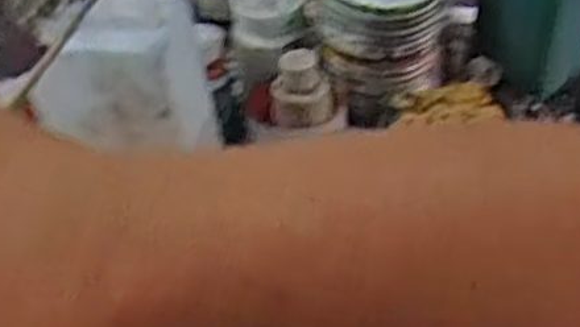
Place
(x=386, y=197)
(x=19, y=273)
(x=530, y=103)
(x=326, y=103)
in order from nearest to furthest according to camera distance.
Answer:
(x=19, y=273)
(x=386, y=197)
(x=326, y=103)
(x=530, y=103)

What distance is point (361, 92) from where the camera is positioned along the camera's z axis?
68.1 cm

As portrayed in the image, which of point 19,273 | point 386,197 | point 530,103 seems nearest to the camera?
point 19,273

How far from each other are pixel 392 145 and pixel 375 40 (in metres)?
0.398

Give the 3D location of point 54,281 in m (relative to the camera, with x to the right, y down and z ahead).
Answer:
(-0.046, 0.023, 0.169)

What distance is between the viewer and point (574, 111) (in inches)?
28.92

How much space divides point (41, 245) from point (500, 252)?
162 mm

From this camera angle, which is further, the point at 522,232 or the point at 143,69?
the point at 143,69

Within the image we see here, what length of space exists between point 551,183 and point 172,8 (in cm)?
29.6

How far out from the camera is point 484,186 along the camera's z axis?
0.275m

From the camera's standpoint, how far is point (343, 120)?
2.151 feet

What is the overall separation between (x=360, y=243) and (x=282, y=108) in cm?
38.1

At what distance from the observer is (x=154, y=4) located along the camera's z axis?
48.9 cm

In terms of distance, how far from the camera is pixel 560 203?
282mm

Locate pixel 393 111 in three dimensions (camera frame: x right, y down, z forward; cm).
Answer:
(8.5, -4.3, 68.3)

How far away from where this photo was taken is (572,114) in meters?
0.732

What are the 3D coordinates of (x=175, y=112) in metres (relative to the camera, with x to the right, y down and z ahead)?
(-0.069, -0.031, 0.514)

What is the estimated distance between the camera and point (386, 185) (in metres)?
0.267

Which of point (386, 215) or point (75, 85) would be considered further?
point (75, 85)

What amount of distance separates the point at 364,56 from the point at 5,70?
17.89 inches

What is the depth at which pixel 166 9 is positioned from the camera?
0.501m

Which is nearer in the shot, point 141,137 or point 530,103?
point 141,137

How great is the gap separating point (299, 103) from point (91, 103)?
18.0 cm
